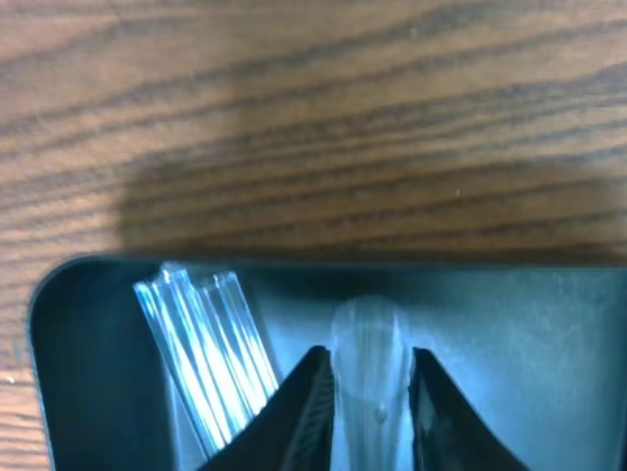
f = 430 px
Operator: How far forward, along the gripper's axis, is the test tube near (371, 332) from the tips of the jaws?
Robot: Around 0.037 m to go.
